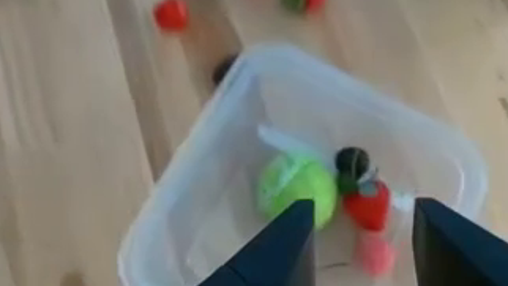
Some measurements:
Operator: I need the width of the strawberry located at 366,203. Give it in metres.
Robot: 0.030m
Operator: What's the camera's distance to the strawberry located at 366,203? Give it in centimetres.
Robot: 33.9cm
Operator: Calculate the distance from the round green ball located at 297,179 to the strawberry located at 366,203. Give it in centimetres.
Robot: 5.2cm
